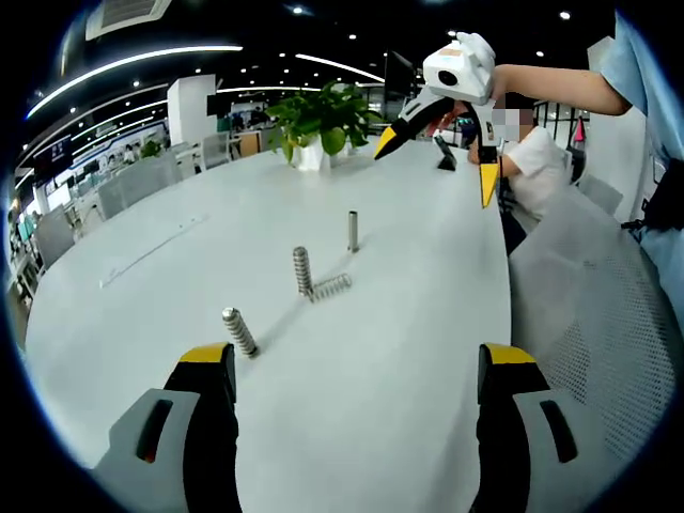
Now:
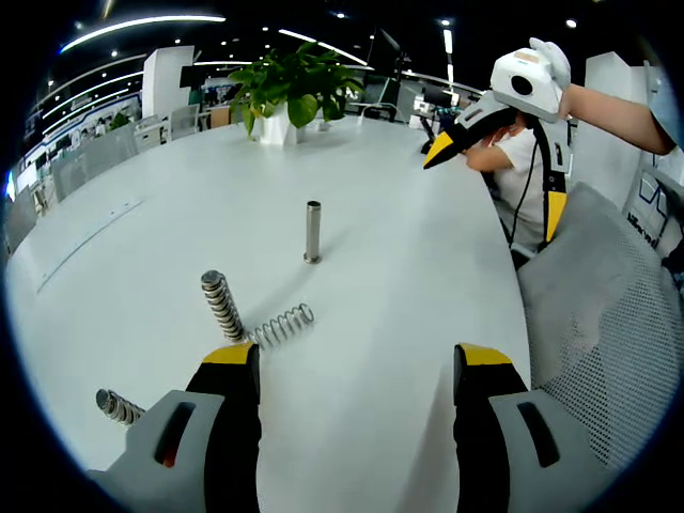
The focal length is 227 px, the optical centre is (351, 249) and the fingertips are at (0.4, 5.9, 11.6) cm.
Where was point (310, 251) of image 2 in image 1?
[352, 244]
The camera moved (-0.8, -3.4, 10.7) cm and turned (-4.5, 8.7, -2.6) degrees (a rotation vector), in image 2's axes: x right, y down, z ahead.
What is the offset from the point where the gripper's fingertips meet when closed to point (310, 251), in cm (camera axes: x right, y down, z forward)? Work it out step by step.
In image 1: (352, 244)
Lens distortion: small
Without the rotation = (352, 244) rotated by (4.5, -8.7, 2.6) degrees = (318, 225)
Disparity in y = 225 − 251 = -26 px
Pixels from centre = 225 − 249 = -24 px
Depth = (focal length × move down − pixels from centre × move ahead) ÷ disparity = (227 × (-3.4) − (-24) × 10.7) ÷ (-26) = (-771.8 − (-256.8)) ÷ (-26) = -515 ÷ (-26) = 19.8 cm
Right of the camera = (x − centre x) × depth ÷ focal length = (310 − 351) × 19.8 ÷ 227 = -3.6 cm
Down from the camera = (y − centre y) × depth ÷ focal length = (251 − 249) × 19.8 ÷ 227 = 0.2 cm
Offset = (right, down, depth) − fingertips = (-3.6, 0.2, 19.8) − (0.4, 5.9, 11.6) = (-4.0, -5.7, 8.2) cm
Would the fingertips close on that exact spot? no
